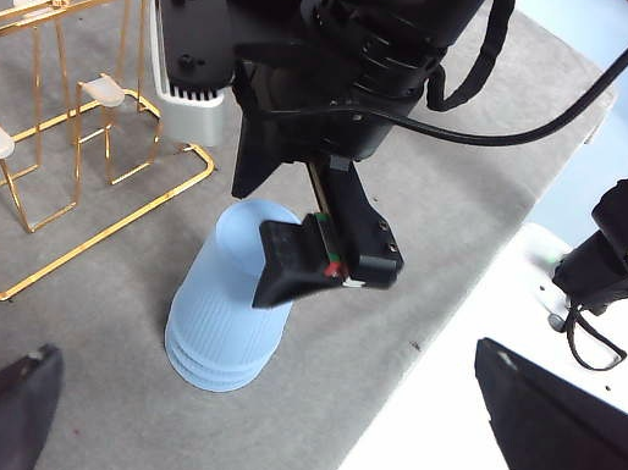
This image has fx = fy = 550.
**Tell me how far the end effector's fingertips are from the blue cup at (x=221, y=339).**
Roughly 24 cm

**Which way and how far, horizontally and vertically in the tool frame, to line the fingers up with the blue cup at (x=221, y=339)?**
3 cm left, then 12 cm down

